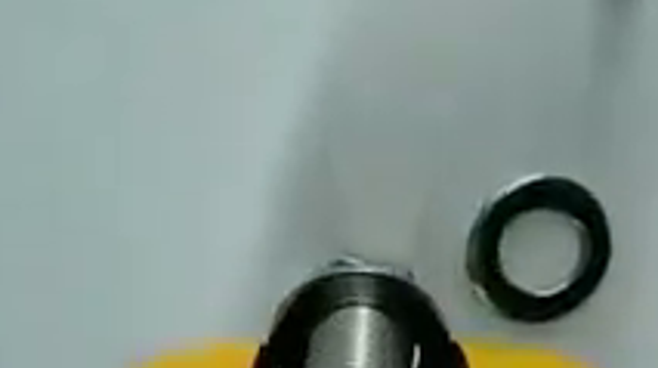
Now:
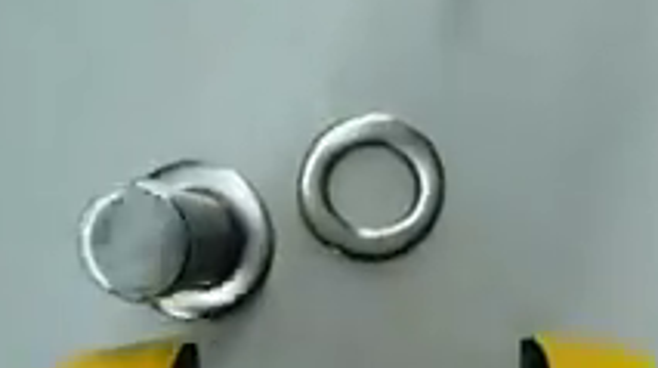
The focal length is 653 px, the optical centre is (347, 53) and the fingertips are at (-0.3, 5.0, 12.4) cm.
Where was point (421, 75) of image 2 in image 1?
[580, 127]
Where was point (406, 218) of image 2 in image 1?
[573, 275]
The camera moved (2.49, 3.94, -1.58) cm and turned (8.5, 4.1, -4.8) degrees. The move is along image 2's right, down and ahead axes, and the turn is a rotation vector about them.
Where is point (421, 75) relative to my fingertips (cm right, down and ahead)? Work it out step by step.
Same point in image 1: (580, 127)
Lens distortion: small
Without the rotation = (580, 127) rotated by (-8.5, -4.1, 4.8) degrees = (524, 242)
Shift in y = 242 − 75 = 167 px
Pixels from centre = 242 − 53 = 189 px
Depth = (focal length × move down − pixels from centre × move ahead) ÷ shift = (653 × 3.94 − 189 × (-1.58)) ÷ 167 = (2572.82 − (-298.62)) ÷ 167 = 2871.44 ÷ 167 = 17.2 cm
Right of the camera = (x − centre x) × depth ÷ focal length = (421 − 347) × 17.2 ÷ 653 = 1.9 cm
Down from the camera = (y − centre y) × depth ÷ focal length = (75 − 53) × 17.2 ÷ 653 = 0.6 cm
Offset = (right, down, depth) − fingertips = (1.9, 0.6, 17.2) − (-0.3, 5.0, 12.4) = (2.2, -4.4, 4.8) cm
Is that point where the fingertips would close? no
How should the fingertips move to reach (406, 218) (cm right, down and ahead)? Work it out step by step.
Same point in image 1: (573, 275)
Lens distortion: too large to triangulate
Estimated depth ≈ 15.7 cm
Right of the camera = (x − centre x) × depth ÷ focal length = (406 − 347) × 15.7 ÷ 653 = 1.4 cm
Down from the camera = (y − centre y) × depth ÷ focal length = (218 − 53) × 15.7 ÷ 653 = 4.0 cm
Offset = (right, down, depth) − fingertips = (1.4, 4.0, 15.7) − (-0.3, 5.0, 12.4) = (1.7, -1.0, 3.3) cm
Is that point where the fingertips would close? no
